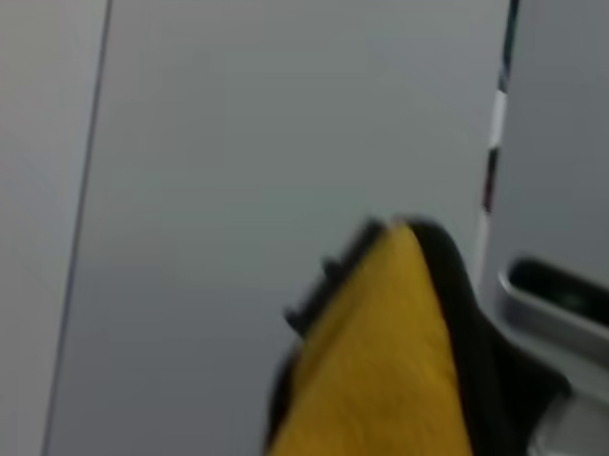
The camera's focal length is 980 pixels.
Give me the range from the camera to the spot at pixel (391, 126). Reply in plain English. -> The spot at pixel (391, 126) sits 90.3 cm from the camera.
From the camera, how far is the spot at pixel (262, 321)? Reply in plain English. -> Along the camera's viewing axis, the spot at pixel (262, 321) is 89.3 cm out.
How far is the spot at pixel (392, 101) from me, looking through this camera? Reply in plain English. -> The spot at pixel (392, 101) has a depth from the camera of 90.3 cm.
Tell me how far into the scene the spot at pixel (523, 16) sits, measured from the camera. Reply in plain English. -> The estimated depth of the spot at pixel (523, 16) from the camera is 141.5 cm.
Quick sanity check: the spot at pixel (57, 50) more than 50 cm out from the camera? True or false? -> True
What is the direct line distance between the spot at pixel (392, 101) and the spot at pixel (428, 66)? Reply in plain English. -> The real-world distance between the spot at pixel (392, 101) and the spot at pixel (428, 66) is approximately 4.5 cm.
